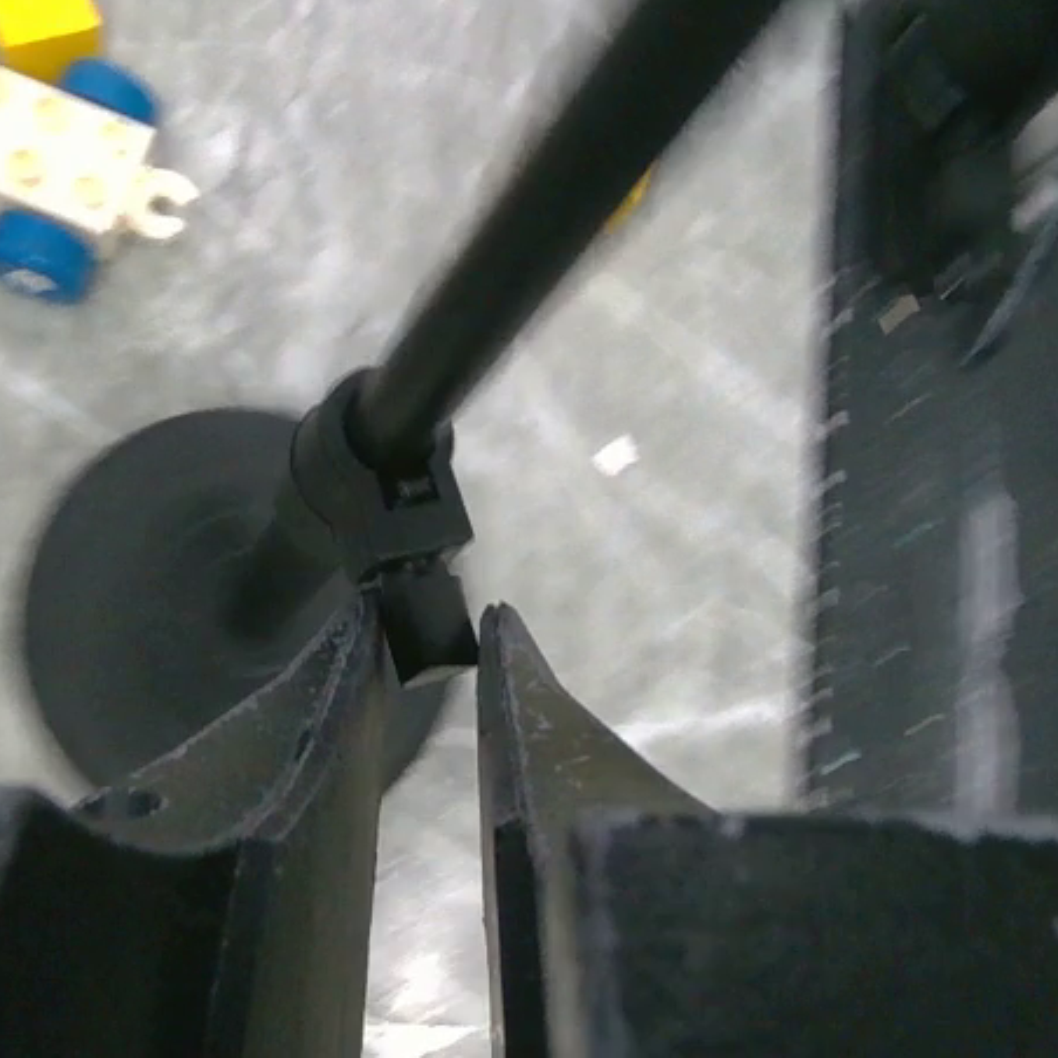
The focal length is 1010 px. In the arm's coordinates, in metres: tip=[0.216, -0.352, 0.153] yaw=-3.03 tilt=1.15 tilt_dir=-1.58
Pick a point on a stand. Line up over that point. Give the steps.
Stand: at (555, 181)
Spot straight below the gripper: (438, 621)
Error right in the image: about -0.009 m (as if seen from straight overhead; perspective puts the point's pixel right of the landing spot)
Error up in the image: about 0.027 m
Image right, in the arm's axes = (cos(yaw), sin(yaw)) = (cos(-3.03), sin(-3.03)) = (-0.994, -0.111)
Image up, in the arm's axes = (-sin(yaw), cos(yaw)) = (0.111, -0.994)
Move = error right * image right + error up * image up = -0.009 * (-0.994, -0.111) + 0.027 * (0.111, -0.994) = (0.012, -0.026) m
New position = tip + move = (0.216, -0.352) + (0.012, -0.026) = (0.228, -0.378) m
Distance to move = sqrt(0.012^2 + (-0.026)^2) = 0.029 m
Lined up to begin with (within 0.02 m)? 0.029 >= 0.02, so no
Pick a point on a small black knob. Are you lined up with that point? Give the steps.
Small black knob: at (424, 609)
Spot straight below the gripper: (438, 621)
Error right in the image: about -0.006 m
Error up in the image: about 0.000 m
Image right, in the arm's axes = (cos(yaw), sin(yaw)) = (cos(-3.03), sin(-3.03)) = (-0.994, -0.111)
Image up, in the arm's axes = (-sin(yaw), cos(yaw)) = (0.111, -0.994)
Move = error right * image right + error up * image up = -0.006 * (-0.994, -0.111) + 0.000 * (0.111, -0.994) = (0.006, 0.001) m
New position = tip + move = (0.216, -0.352) + (0.006, 0.001) = (0.222, -0.351) m
Distance to move = sqrt(0.006^2 + 0.001^2) = 0.006 m
Lined up (within 0.02 m)? 0.006 < 0.02, so yes
